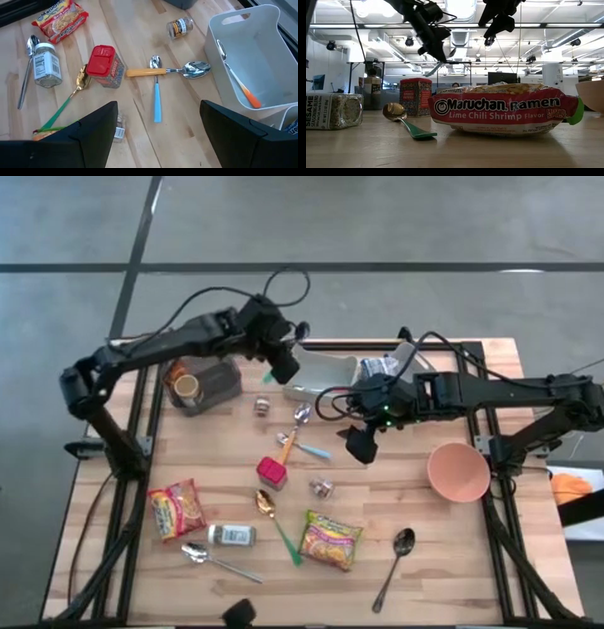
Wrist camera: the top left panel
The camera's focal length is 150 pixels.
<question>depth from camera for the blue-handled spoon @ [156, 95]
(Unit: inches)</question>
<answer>Depth: 13.1 in.</answer>
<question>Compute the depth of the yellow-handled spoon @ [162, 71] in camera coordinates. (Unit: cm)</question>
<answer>Estimated at 34.9 cm.</answer>
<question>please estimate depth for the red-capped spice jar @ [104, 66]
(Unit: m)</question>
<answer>Looks like 0.290 m.</answer>
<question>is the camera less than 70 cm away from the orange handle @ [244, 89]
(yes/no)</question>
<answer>Yes.</answer>
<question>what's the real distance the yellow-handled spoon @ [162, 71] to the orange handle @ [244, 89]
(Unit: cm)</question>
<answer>I'd say 17.8 cm.</answer>
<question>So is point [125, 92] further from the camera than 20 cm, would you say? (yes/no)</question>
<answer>Yes.</answer>
